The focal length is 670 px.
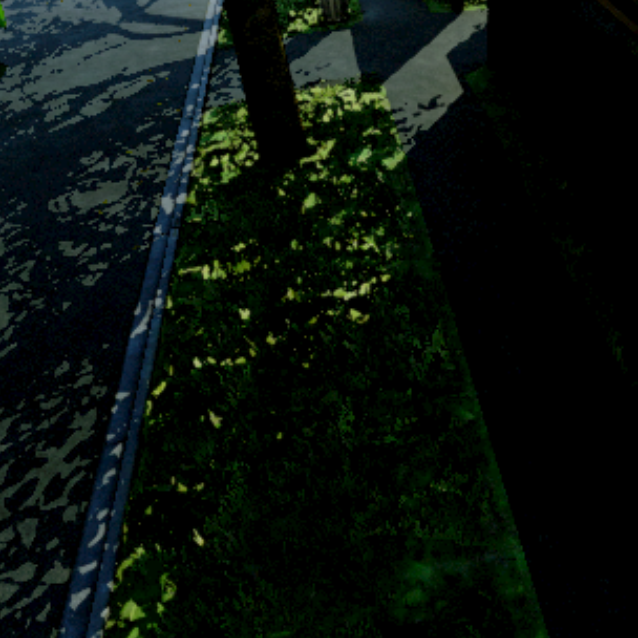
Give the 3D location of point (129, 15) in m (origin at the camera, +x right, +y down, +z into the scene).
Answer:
(-3.87, -6.31, 13.58)

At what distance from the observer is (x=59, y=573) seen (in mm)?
5446

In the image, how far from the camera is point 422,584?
471 centimetres

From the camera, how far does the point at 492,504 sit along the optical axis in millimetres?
4960

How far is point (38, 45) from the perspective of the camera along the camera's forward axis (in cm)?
1289

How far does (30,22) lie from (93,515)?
1195cm

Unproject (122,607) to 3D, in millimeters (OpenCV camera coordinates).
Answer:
(-1242, 1833, 5184)

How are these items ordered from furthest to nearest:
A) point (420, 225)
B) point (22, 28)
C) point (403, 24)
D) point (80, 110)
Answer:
point (22, 28), point (403, 24), point (80, 110), point (420, 225)

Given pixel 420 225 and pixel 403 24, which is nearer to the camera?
pixel 420 225

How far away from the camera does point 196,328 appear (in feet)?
22.6

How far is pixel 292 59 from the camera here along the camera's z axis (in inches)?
429

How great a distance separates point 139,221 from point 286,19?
605 centimetres

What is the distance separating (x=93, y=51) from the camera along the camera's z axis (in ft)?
40.6

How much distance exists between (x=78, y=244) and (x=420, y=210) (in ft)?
12.9

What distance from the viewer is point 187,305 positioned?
7.15 metres

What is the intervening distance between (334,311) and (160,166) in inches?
162

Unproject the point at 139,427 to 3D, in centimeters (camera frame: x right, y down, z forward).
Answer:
(-143, 81, 614)

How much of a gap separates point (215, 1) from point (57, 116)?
5122 mm

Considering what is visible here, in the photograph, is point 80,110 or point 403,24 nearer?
point 80,110

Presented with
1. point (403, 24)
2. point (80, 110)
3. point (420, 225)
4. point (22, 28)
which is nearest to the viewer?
point (420, 225)

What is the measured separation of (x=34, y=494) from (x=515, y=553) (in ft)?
12.1

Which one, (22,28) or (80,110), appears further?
(22,28)

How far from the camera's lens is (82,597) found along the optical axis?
17.4 ft
